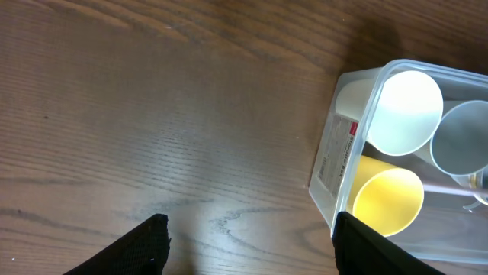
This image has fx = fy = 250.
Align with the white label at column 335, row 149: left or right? Hmm, right.
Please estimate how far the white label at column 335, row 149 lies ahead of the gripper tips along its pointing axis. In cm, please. Close to 16.3 cm.
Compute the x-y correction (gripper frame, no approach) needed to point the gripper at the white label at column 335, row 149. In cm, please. Shift 9.7 cm to the right and 5.5 cm down.
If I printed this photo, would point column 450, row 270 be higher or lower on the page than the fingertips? Point column 450, row 270 is lower in the photo.
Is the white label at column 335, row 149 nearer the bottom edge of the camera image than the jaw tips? No.
